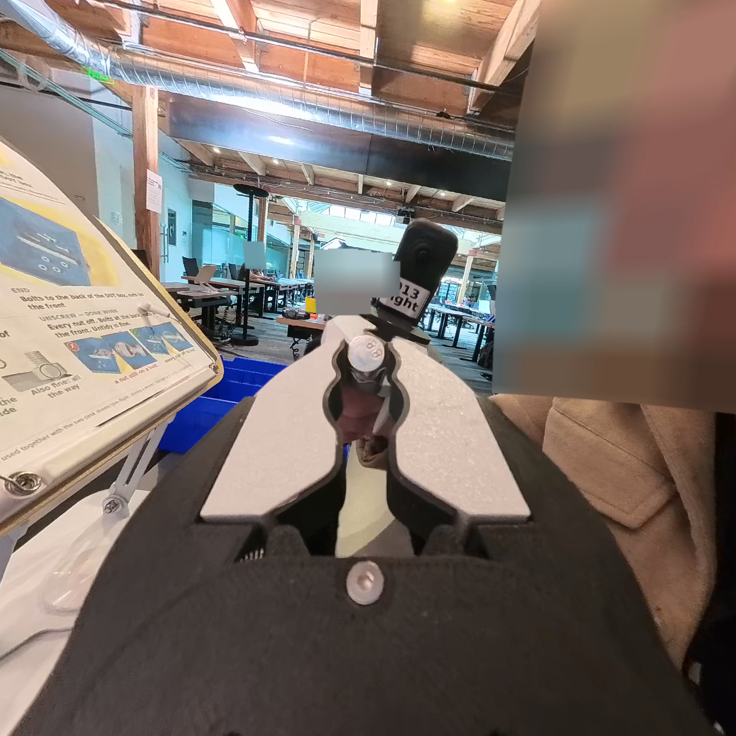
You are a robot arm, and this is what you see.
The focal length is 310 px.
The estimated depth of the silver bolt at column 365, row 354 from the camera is 5.0 inches.
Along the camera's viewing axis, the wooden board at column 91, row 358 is 8.9 inches out.
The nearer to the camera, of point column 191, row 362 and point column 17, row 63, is point column 191, row 362.
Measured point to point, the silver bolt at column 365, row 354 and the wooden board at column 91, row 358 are 8.9 inches apart.
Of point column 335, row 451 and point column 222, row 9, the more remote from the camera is point column 222, row 9.
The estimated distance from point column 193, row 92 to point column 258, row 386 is 165.5 inches.
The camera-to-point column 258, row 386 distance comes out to 24.8 inches.
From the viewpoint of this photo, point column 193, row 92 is 126.5 inches away.
